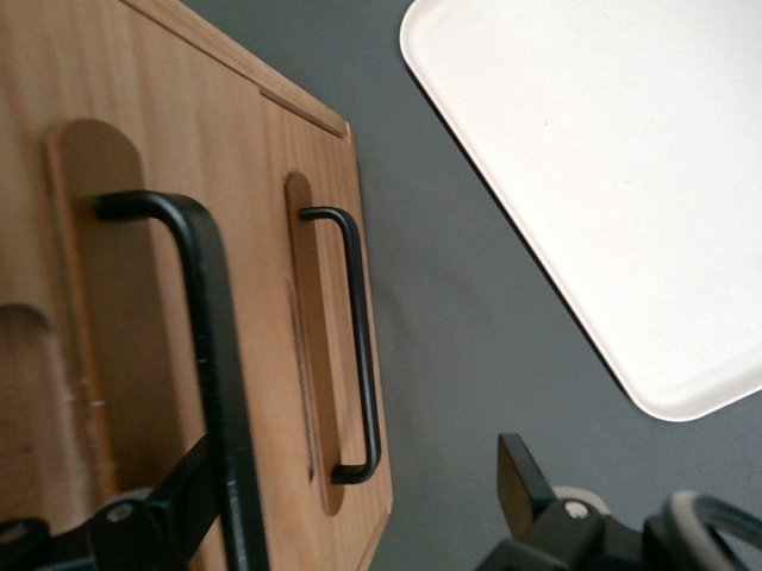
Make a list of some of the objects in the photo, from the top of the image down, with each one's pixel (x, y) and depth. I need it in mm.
white tray: [622, 139]; 346 mm
wooden cabinet: [99, 397]; 115 mm

